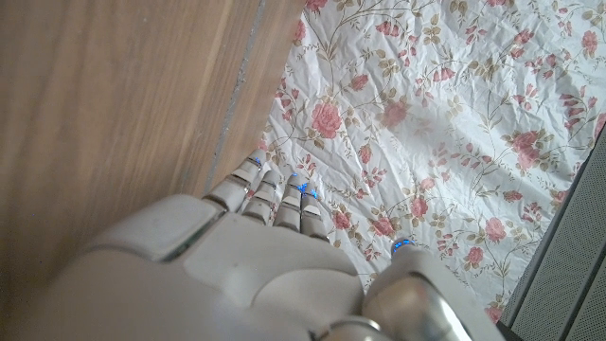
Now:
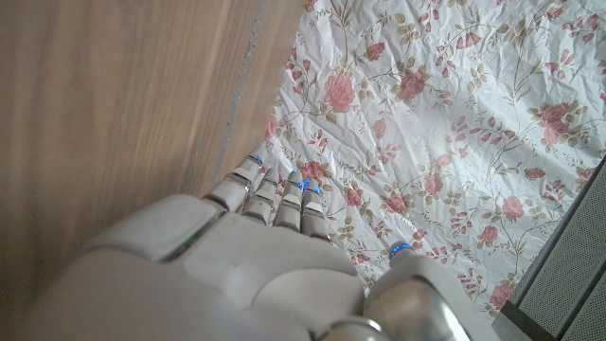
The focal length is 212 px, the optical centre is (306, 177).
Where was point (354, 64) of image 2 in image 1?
[340, 94]
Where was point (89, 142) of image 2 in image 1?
[72, 184]
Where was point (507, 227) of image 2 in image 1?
[491, 248]
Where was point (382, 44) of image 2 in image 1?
[365, 75]
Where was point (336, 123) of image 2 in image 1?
[324, 148]
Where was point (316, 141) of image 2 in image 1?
[305, 165]
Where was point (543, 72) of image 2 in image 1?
[512, 103]
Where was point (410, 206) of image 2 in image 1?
[397, 229]
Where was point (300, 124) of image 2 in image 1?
[289, 149]
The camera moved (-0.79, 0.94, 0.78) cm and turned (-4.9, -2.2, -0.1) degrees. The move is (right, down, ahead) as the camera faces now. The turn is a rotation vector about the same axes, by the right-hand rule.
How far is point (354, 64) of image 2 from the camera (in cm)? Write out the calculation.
In image 1: (340, 94)
Lens distortion: small, but non-square pixels can throw off triangulation
Depth by eye ≈ 51.0 cm
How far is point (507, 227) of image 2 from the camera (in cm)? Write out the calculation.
In image 1: (491, 248)
Lens distortion: small, but non-square pixels can throw off triangulation
Depth by eye ≈ 58.1 cm
